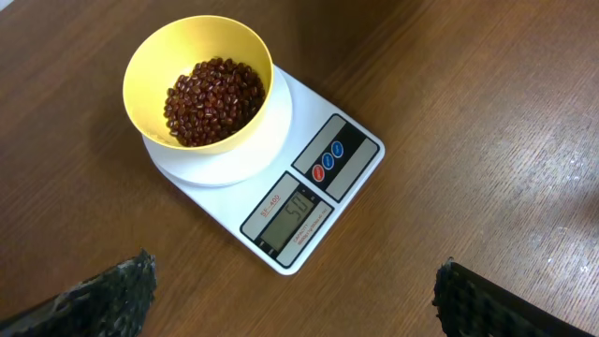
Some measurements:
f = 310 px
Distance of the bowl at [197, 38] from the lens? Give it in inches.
I'd say 10.5in.

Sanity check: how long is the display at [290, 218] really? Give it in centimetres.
5.3cm or so.

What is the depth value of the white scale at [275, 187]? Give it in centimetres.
Close to 27.4cm.

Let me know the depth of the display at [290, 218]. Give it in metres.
Around 0.271m.

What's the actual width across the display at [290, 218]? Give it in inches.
About 0.8in across.

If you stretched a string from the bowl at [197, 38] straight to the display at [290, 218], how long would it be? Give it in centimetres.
My estimate is 17.9cm.

